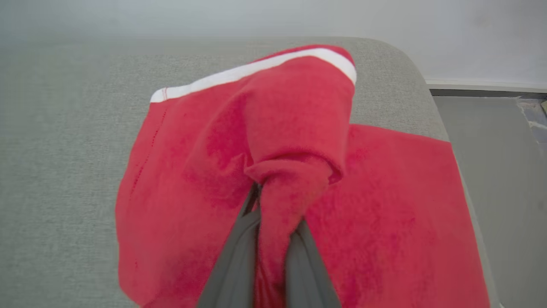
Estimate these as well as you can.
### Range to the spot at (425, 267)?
165 millimetres

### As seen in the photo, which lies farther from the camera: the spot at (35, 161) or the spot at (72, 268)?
The spot at (35, 161)

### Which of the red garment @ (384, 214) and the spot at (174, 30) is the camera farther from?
The spot at (174, 30)

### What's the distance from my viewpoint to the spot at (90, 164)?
191 millimetres

